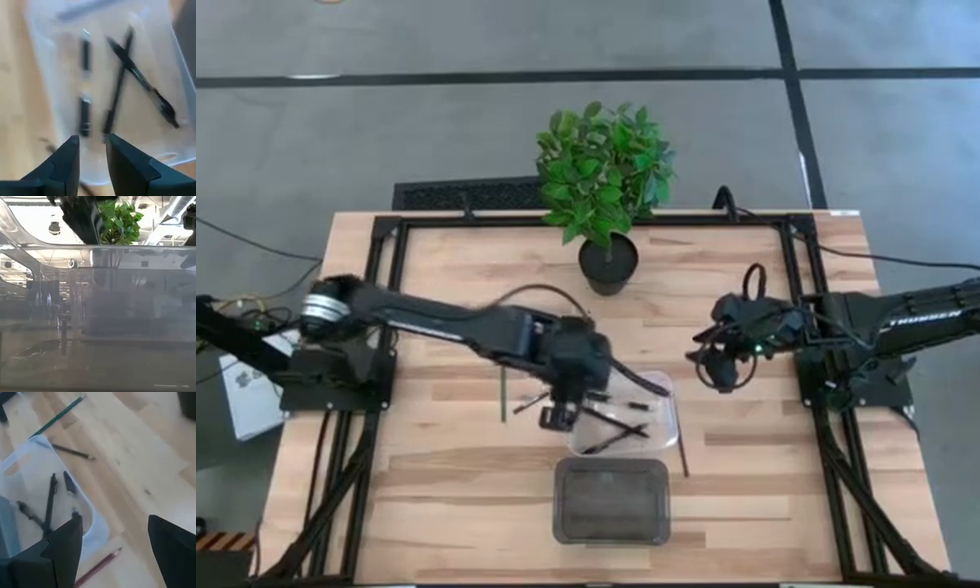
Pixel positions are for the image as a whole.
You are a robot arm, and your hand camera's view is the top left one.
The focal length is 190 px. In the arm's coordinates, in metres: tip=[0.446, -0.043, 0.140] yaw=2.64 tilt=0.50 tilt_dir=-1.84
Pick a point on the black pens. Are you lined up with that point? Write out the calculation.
Black pens: pixel (142, 76)
Where the gripper would land: (96, 138)
Error right in the image ≈ 0.062 m
Error up in the image ≈ 0.081 m
Image right, in the arm's axes = (cos(yaw), sin(yaw)) = (cos(2.64), sin(2.64)) = (-0.877, 0.481)
Image up, in the arm's axes = (-sin(yaw), cos(yaw)) = (-0.481, -0.877)
Move = error right * image right + error up * image up = 0.062 * (-0.877, 0.481) + 0.081 * (-0.481, -0.877) = (-0.093, -0.041) m
Target = tip + move = (0.446, -0.043) + (-0.093, -0.041) = (0.353, -0.084) m
Distance to move = sqrt((-0.093)^2 + (-0.041)^2) = 0.102 m
Lined up (within 0.02 m)? 0.102 >= 0.02, so no
